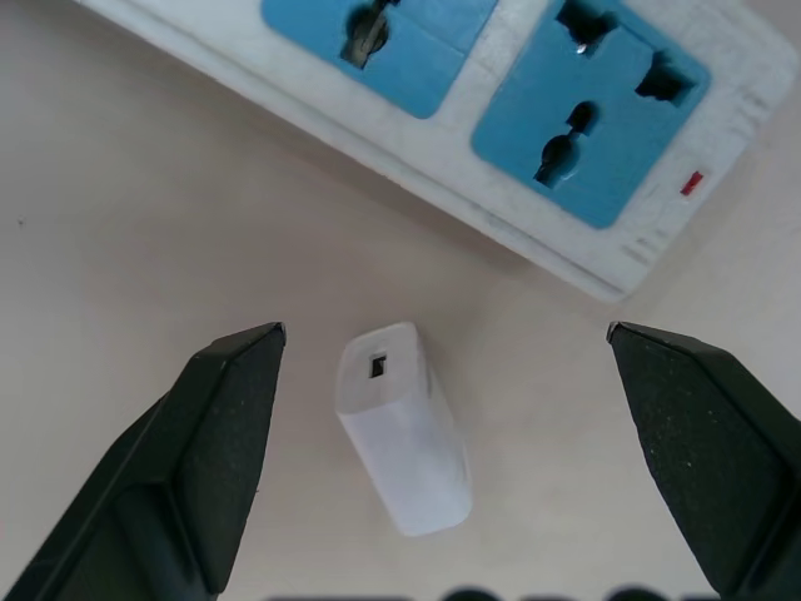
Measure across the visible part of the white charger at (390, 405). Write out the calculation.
Actual size ~ 5.6 cm
Opposite edges: (362, 336), (442, 529)
Apparent size = sqrt((442 - 362)**2 + (529 - 336)**2) = 209 px
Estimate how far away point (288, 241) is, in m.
0.126
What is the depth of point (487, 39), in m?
0.089
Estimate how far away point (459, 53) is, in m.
0.089
